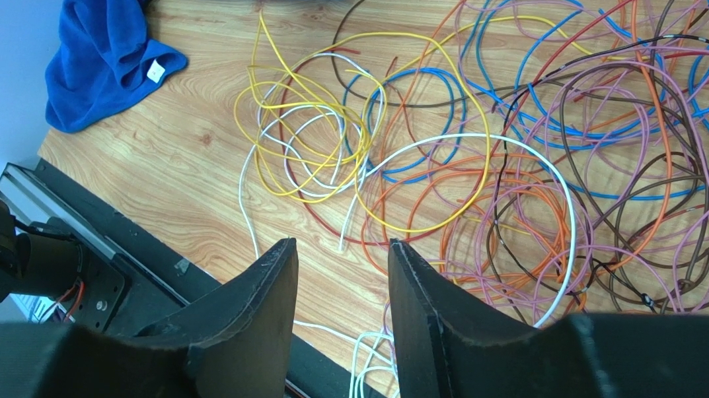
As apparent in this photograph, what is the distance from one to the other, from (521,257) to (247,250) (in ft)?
0.746

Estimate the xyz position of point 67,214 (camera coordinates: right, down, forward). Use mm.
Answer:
(-367, 20, 531)

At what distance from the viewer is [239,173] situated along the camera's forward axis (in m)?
0.409

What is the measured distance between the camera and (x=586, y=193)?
0.246m

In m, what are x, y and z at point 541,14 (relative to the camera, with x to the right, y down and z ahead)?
(0.136, -0.134, 0.312)

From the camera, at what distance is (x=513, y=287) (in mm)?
264

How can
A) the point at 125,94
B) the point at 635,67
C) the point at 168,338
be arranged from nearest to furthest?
1. the point at 168,338
2. the point at 635,67
3. the point at 125,94

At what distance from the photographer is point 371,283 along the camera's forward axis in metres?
0.312

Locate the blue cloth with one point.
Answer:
[94,54]

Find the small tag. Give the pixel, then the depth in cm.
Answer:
(155,70), 50.6 cm

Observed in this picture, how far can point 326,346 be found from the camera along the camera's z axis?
0.314 meters

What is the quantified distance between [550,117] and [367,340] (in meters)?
0.193

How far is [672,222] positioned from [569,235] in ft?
0.174

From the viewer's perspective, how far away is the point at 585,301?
246mm

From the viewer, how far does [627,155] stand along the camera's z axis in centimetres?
25.9

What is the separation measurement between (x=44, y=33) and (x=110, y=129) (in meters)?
0.240

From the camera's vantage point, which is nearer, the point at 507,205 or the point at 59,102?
the point at 507,205

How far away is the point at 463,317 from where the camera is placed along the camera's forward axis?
80 millimetres

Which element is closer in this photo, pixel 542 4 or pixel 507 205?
pixel 507 205
